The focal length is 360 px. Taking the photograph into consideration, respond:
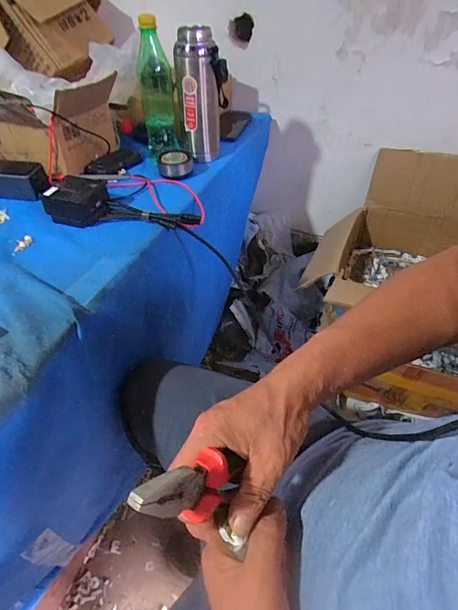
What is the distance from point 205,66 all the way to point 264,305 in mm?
672

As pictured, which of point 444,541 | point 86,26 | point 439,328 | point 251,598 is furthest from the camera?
point 86,26

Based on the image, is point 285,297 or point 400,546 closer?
point 400,546

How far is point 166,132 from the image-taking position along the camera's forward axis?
0.716 m

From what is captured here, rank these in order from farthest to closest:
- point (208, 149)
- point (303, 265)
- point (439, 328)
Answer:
point (303, 265) > point (208, 149) > point (439, 328)

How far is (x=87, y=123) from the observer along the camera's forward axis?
681 mm

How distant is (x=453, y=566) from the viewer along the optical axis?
198mm

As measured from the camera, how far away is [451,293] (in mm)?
323

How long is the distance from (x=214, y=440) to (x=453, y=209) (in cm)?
88.6

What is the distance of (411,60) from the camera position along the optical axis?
2.567 feet

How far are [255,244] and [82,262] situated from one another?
617 mm

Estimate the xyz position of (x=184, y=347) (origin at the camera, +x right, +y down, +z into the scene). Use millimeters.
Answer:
(-85, 80, 692)

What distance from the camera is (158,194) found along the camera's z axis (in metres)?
0.687

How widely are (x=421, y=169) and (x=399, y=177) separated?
0.087 metres

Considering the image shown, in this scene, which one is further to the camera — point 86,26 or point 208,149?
point 86,26

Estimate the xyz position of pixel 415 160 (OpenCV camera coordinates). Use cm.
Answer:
(45.1, -34.9, 88.1)

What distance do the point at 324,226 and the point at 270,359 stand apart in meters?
0.439

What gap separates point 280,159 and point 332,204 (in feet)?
0.672

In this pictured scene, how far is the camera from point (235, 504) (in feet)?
0.821

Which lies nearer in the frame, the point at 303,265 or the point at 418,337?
the point at 418,337

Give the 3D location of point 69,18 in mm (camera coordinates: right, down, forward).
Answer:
(-363, -650, 826)

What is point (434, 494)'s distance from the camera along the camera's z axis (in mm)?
225

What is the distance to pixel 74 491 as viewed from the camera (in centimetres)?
55.2
